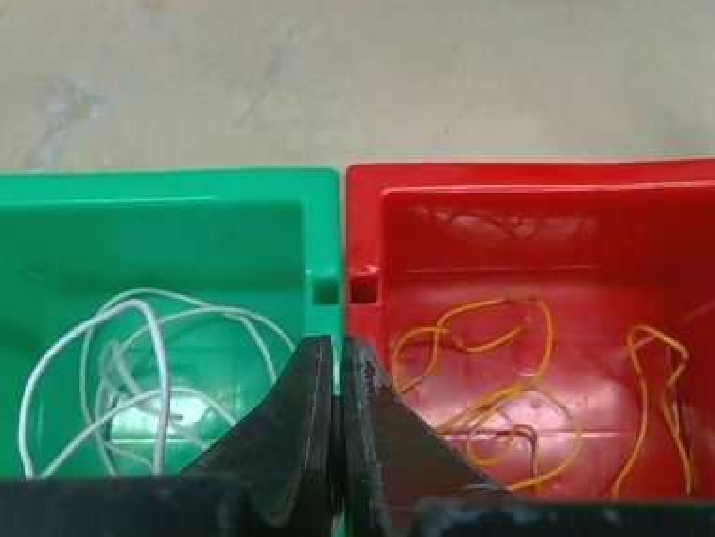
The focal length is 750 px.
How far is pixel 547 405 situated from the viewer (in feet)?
0.83

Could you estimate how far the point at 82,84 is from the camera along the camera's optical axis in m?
0.29

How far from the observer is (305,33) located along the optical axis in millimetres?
299

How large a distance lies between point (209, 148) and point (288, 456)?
0.710 ft

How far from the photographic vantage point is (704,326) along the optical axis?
22.9 cm

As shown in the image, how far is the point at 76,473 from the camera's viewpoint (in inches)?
9.79

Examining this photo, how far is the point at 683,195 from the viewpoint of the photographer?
19.6 cm

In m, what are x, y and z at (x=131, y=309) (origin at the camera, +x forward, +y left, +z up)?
(0.256, 0.078, -0.014)

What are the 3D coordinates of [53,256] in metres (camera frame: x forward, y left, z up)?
(0.227, 0.093, 0.004)

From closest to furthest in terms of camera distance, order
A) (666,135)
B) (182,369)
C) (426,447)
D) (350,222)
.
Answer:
(426,447)
(350,222)
(182,369)
(666,135)

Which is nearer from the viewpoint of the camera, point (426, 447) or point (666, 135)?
point (426, 447)

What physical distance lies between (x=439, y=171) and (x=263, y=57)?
0.13 m

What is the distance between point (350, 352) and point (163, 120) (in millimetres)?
189

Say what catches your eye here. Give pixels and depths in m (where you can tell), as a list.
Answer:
- whitish cable (133, 369)
- red bin (558, 190): 0.194 m

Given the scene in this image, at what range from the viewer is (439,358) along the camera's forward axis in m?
0.26

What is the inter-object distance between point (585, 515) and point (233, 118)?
0.27 metres

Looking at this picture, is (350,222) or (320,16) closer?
(350,222)

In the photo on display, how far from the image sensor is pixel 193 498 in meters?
0.03
